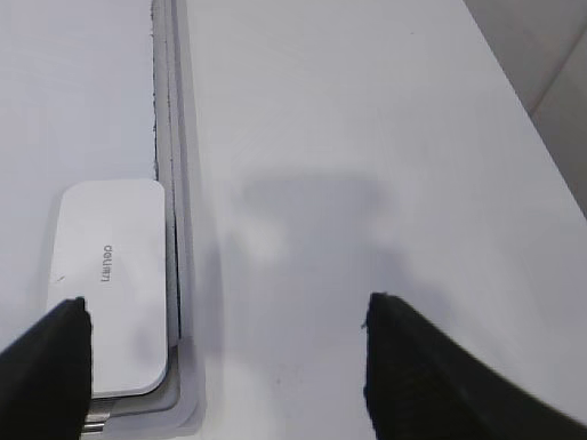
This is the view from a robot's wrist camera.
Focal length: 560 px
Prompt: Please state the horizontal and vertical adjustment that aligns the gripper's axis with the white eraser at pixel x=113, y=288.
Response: 5.7 cm to the left, 8.3 cm down

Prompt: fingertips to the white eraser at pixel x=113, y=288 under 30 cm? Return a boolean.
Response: True

